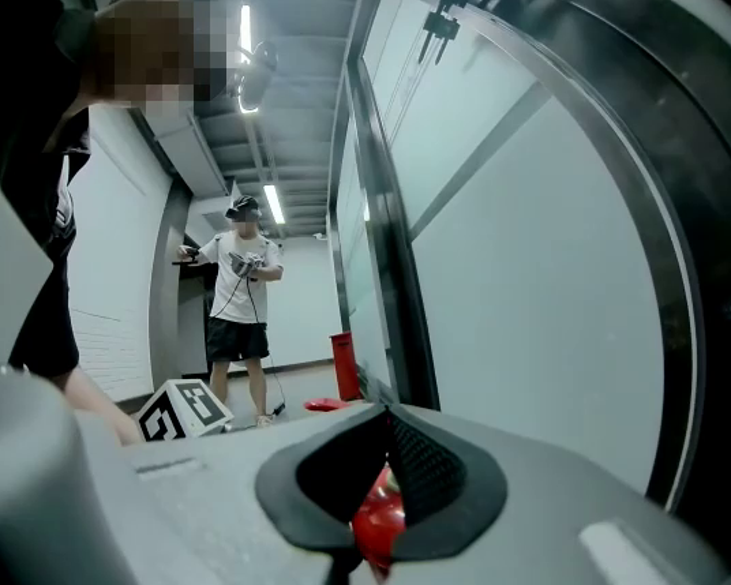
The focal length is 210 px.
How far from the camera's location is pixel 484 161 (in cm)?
34.0

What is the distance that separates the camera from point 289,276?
15.358 ft

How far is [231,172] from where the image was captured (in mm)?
2884

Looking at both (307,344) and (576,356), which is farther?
(307,344)

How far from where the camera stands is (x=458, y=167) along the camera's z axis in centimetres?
41.9

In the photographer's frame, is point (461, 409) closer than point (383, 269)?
Yes

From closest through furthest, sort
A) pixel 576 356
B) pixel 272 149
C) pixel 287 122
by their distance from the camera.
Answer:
pixel 576 356 → pixel 287 122 → pixel 272 149

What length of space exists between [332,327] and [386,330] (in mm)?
3676

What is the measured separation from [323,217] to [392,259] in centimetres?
437.0

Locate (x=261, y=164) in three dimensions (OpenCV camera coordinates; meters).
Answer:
(-1.646, -1.989, 2.815)

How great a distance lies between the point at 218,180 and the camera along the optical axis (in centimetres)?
270.9

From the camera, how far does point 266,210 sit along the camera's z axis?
13.546 feet

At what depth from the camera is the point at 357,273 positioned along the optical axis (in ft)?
6.09

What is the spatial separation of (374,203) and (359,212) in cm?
79.6

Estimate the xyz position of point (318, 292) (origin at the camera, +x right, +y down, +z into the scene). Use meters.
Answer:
(-1.041, -0.004, 4.543)

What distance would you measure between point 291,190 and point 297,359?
3.35 m

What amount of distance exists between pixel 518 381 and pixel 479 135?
1.646ft

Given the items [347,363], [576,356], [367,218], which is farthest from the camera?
[347,363]

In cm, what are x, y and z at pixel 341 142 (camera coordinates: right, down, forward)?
(-30.4, -172.2, 210.9)

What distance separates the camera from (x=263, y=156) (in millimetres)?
2759

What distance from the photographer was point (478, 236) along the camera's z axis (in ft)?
1.28

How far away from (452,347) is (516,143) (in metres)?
0.48
